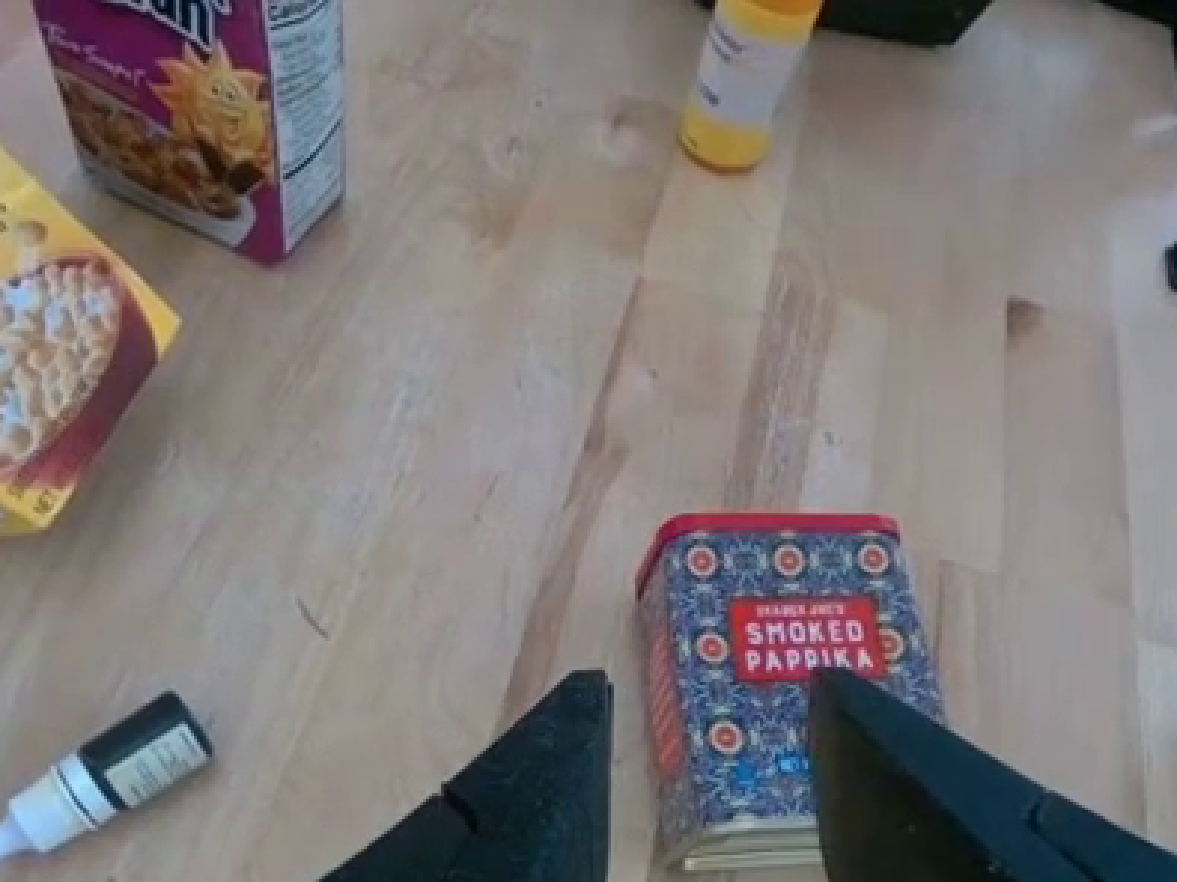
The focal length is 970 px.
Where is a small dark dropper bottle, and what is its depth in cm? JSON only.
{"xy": [93, 776], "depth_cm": 21.2}
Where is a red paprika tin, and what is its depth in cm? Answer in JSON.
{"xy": [785, 680], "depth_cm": 22.8}
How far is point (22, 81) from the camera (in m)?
0.331
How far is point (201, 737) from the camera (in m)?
0.224
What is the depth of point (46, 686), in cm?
23.6
